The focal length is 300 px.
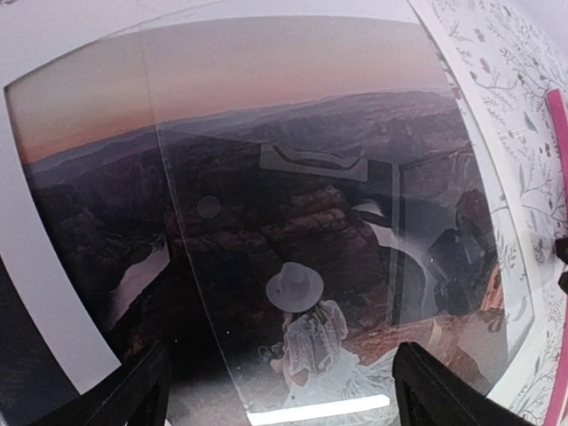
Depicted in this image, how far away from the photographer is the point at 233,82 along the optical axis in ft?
0.413

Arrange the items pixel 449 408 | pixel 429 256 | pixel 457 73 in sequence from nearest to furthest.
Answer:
pixel 449 408, pixel 429 256, pixel 457 73

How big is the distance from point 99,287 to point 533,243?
0.308 metres

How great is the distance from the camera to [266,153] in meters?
0.127

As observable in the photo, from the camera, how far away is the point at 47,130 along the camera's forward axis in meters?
0.098

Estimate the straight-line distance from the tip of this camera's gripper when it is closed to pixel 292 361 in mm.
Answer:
31

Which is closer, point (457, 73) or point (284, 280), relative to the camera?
point (284, 280)

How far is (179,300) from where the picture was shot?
109mm

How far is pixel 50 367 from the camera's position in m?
0.087

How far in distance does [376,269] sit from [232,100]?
0.335 feet

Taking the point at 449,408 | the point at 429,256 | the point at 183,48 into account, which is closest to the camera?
the point at 449,408

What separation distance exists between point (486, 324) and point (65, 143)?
0.857ft

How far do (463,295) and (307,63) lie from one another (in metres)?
0.162

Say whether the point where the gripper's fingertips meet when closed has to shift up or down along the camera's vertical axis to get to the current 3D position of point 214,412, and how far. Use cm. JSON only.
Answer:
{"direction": "down", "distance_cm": 3.5}

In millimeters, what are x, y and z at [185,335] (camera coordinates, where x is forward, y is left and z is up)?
(108, 37, -50)

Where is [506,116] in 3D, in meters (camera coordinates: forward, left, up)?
(0.204, -0.195, 0.080)

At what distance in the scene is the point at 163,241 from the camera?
0.110 m

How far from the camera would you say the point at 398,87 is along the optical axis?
0.158 meters

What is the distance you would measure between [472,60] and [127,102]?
25.3 cm

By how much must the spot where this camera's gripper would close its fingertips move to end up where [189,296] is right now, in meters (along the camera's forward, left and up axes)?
(0.017, 0.036, 0.018)

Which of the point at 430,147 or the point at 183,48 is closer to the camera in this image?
the point at 183,48

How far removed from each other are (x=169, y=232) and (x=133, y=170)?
0.028m

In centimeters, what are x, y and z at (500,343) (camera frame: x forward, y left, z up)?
(17.0, -16.4, -10.1)

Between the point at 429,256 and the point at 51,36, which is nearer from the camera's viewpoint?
the point at 51,36

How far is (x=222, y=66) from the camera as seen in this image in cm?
12.5

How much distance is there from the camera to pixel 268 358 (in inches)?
4.63

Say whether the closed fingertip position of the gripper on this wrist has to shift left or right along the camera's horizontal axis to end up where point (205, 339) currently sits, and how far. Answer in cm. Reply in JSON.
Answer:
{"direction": "left", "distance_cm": 3.0}
